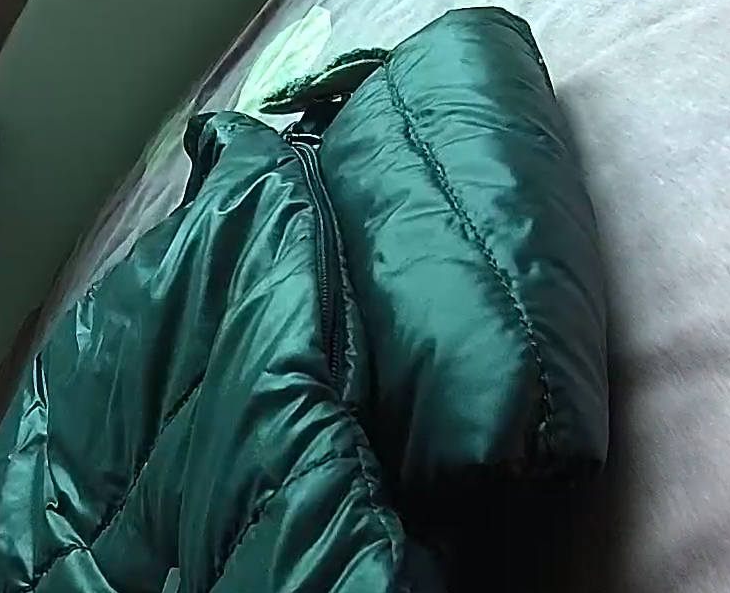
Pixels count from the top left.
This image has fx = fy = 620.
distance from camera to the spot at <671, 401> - 122 millimetres
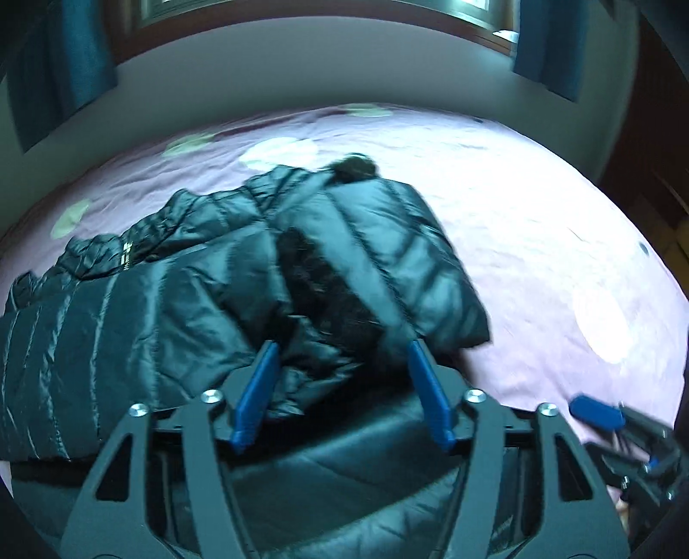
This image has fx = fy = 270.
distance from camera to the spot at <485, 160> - 386 millimetres
